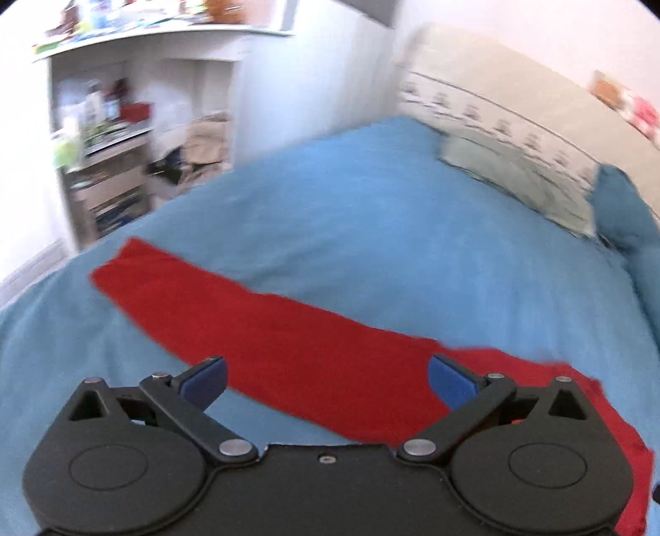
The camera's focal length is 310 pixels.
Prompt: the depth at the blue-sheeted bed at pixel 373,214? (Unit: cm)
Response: ~53.3cm

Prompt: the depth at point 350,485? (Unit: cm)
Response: ~4.8cm

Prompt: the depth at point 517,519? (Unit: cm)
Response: ~3.2cm

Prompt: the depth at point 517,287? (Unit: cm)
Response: ~48.6cm

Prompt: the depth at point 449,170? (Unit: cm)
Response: ~86.9cm

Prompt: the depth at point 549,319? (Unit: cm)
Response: ~43.8cm

